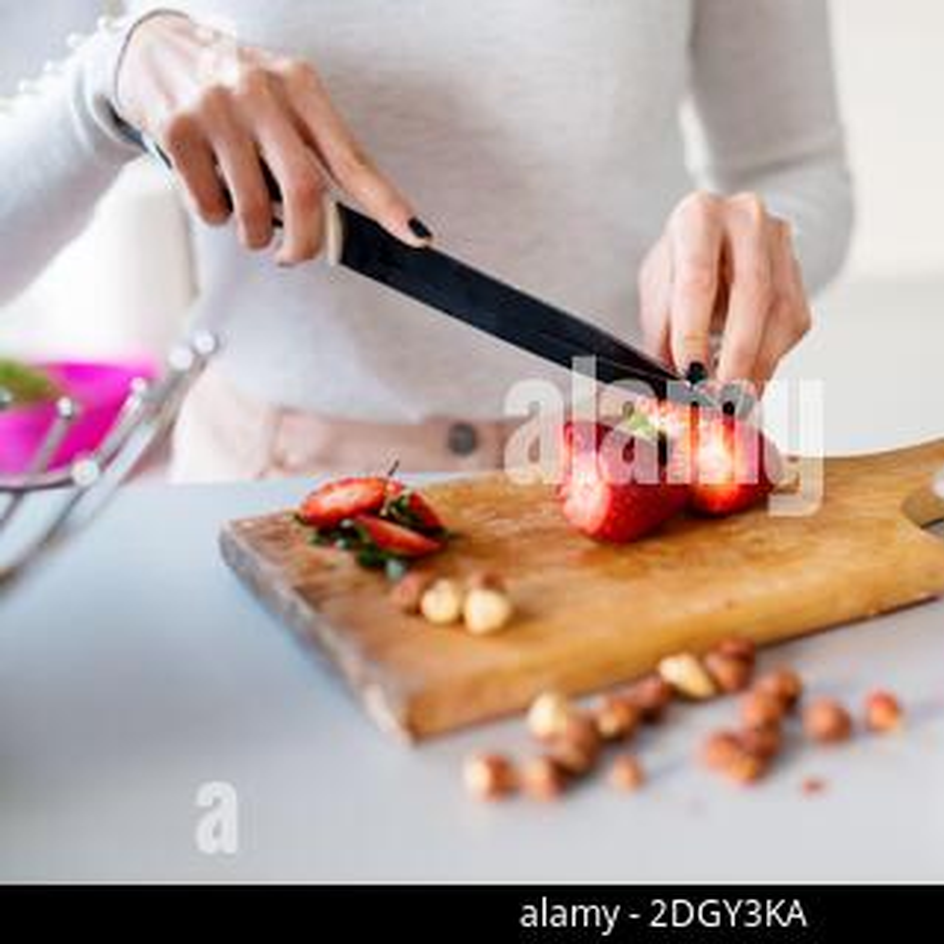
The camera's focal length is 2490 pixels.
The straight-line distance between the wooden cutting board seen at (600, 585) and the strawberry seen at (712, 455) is 9.1 cm.
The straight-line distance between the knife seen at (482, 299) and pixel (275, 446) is 24.1 cm.
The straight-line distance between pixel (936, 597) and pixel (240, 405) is 40.5 cm.
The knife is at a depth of 101.8 cm.
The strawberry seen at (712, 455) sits 103.5 cm from the camera.
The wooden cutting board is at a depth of 97.5 cm.
